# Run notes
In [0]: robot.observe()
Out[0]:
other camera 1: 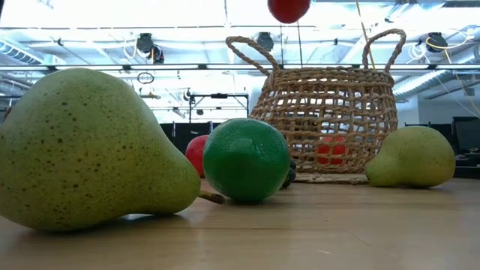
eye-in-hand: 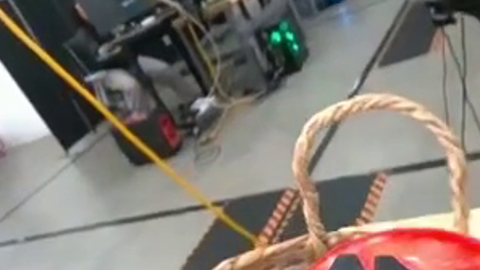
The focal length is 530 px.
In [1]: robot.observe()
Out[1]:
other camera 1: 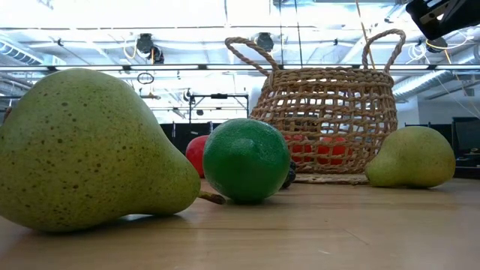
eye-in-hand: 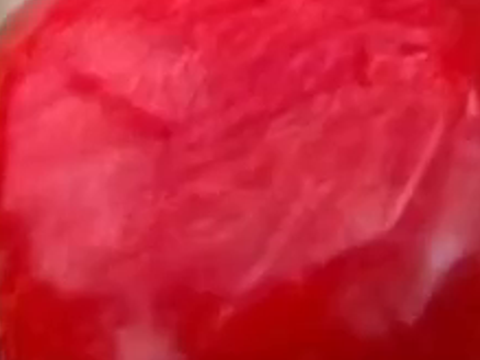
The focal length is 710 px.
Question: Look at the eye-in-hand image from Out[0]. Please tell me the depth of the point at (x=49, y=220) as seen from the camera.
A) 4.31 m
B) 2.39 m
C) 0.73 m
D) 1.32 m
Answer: A

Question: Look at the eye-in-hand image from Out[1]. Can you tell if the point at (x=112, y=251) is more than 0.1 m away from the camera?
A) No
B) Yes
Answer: A

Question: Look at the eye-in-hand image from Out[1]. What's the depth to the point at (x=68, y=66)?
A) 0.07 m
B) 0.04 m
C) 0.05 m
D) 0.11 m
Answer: A

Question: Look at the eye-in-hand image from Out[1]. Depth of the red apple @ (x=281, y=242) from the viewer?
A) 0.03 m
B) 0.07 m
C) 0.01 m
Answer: B

